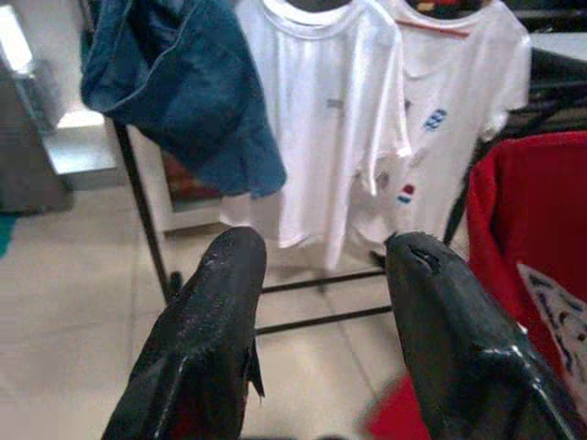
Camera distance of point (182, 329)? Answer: 0.06m
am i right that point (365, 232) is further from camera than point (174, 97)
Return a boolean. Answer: true
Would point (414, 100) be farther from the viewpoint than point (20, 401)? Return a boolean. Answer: false
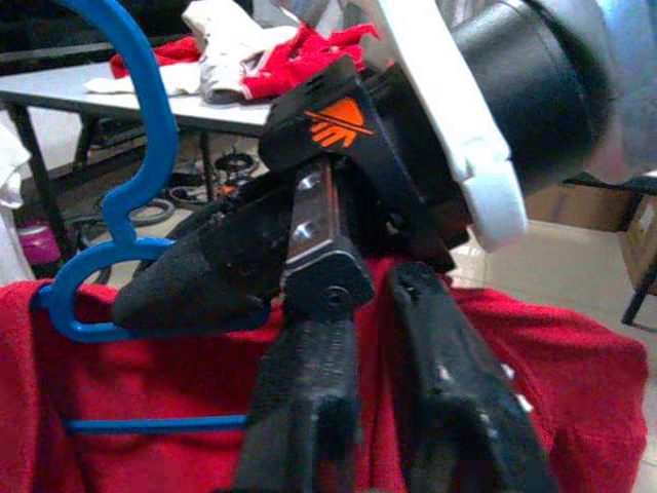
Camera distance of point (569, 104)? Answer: 0.09m
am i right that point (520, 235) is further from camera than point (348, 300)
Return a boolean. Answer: true
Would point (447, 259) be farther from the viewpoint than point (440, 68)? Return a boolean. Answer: true
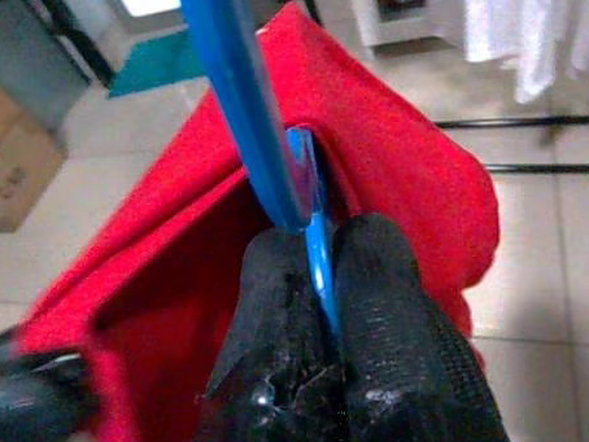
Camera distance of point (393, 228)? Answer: 0.08m
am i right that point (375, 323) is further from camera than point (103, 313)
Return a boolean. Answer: false
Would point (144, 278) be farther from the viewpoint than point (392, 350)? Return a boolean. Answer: true
